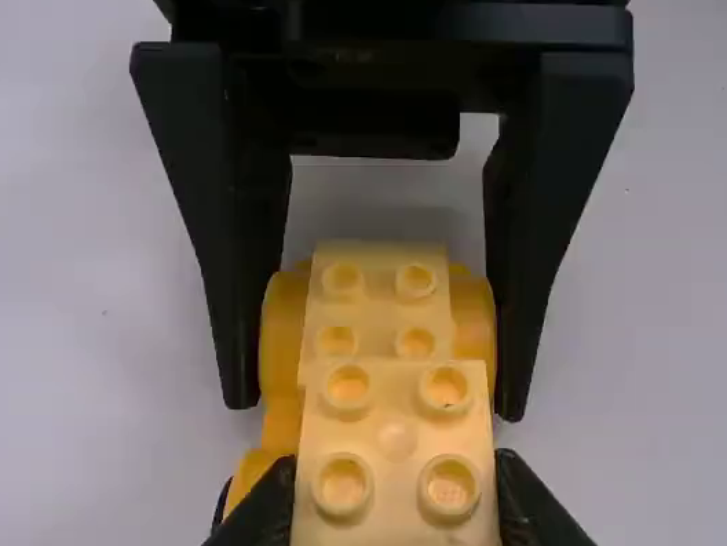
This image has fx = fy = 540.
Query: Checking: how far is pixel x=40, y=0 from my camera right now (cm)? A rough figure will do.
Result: 28
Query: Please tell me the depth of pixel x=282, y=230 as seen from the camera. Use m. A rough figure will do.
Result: 0.15
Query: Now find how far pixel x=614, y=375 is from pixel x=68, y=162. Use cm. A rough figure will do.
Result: 20
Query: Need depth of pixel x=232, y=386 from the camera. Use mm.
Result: 126
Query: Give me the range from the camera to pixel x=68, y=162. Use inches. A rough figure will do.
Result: 8
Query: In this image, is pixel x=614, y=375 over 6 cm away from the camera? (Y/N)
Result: Y
